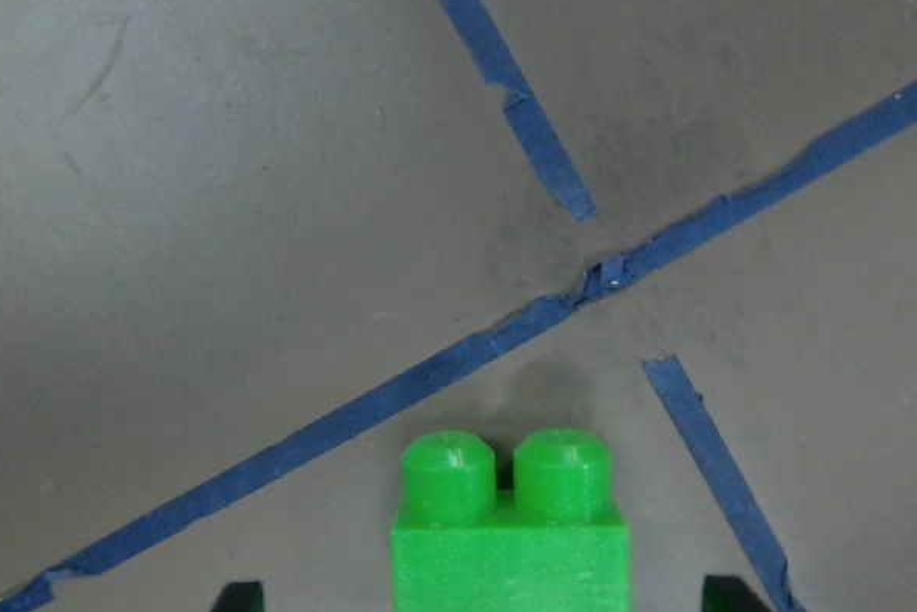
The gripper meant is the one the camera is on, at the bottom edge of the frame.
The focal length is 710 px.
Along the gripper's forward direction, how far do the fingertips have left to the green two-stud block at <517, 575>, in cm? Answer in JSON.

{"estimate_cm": 2.6}

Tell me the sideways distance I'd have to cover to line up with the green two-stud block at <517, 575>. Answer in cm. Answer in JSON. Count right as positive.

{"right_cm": 1.2}

